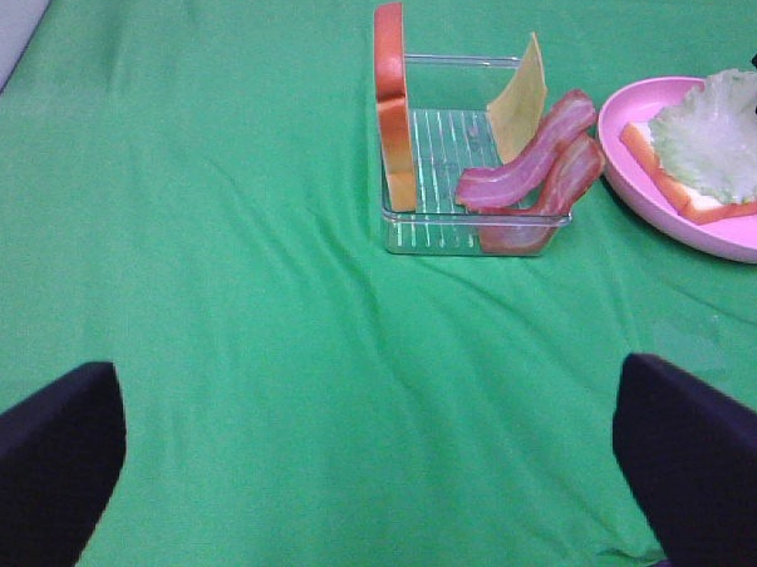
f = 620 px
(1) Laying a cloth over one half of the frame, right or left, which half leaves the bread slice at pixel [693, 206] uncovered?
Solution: left
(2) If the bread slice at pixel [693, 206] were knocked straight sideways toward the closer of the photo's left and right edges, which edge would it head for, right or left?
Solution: right
